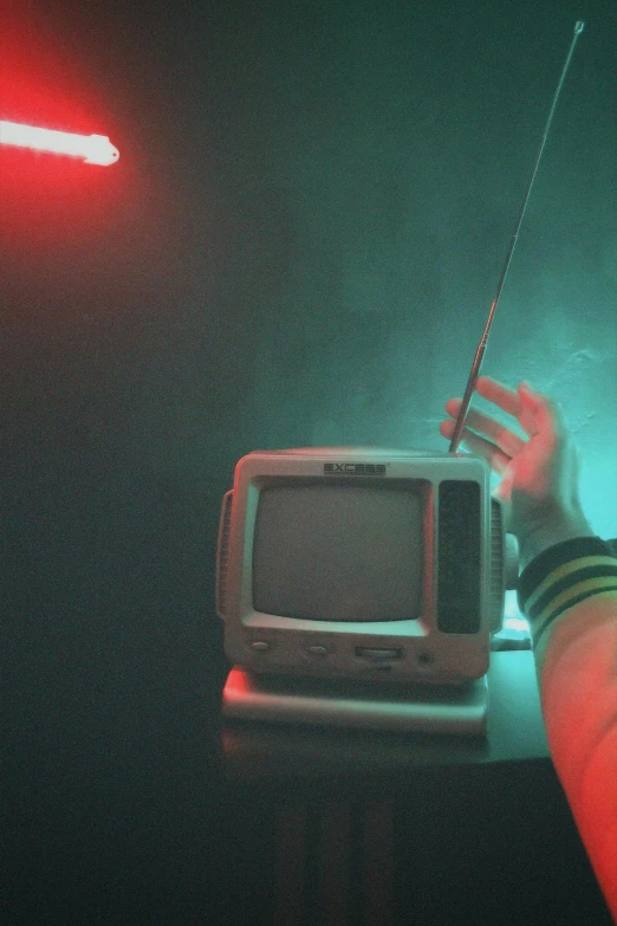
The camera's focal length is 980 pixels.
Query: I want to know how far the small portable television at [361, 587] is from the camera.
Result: Depth: 57.9 cm.
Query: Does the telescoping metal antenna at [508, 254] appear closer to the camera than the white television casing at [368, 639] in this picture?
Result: no
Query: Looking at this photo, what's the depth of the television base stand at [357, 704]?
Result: The television base stand at [357, 704] sits about 58.3 cm away.
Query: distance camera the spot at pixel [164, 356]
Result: Estimated at 77.5 cm.
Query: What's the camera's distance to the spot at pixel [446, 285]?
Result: Depth: 80.7 cm.
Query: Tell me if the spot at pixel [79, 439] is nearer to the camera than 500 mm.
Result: no
